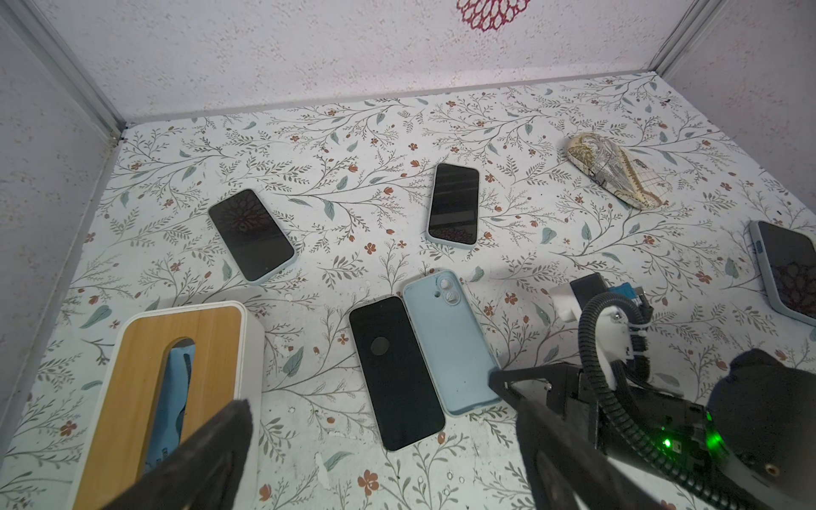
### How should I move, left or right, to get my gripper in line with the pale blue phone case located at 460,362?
right

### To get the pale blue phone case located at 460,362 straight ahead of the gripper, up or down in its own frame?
down

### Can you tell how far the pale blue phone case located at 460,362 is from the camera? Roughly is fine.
approx. 329mm

